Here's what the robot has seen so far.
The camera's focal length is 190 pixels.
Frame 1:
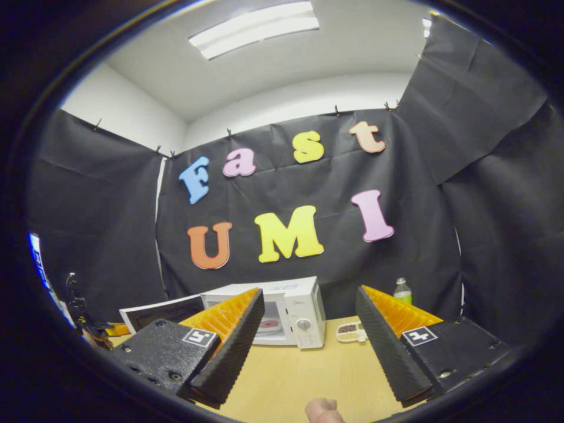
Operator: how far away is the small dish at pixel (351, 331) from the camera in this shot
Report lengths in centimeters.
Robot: roughly 50.6 centimeters
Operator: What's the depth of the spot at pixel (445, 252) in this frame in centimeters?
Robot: roughly 65.1 centimeters
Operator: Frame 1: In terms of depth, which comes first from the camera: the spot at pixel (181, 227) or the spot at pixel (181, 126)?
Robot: the spot at pixel (181, 227)
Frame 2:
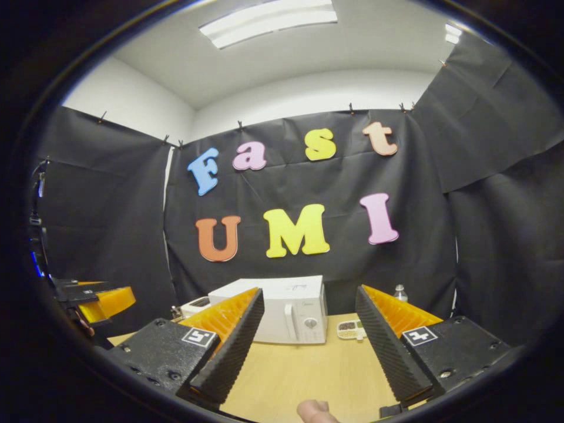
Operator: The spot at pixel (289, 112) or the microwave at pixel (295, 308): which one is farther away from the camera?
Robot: the spot at pixel (289, 112)
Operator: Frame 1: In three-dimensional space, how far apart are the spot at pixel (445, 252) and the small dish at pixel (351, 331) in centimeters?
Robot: roughly 64.6 centimeters
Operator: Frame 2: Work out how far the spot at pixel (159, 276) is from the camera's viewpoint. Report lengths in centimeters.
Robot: roughly 98.1 centimeters
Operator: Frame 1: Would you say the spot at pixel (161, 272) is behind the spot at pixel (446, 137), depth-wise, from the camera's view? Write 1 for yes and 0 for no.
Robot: 1
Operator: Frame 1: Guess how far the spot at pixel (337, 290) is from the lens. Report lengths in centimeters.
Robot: roughly 79.5 centimeters
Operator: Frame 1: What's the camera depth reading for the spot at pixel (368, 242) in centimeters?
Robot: roughly 82.2 centimeters
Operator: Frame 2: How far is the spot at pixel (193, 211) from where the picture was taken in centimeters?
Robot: roughly 112.7 centimeters
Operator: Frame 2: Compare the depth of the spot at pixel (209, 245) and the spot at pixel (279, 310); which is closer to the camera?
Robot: the spot at pixel (279, 310)
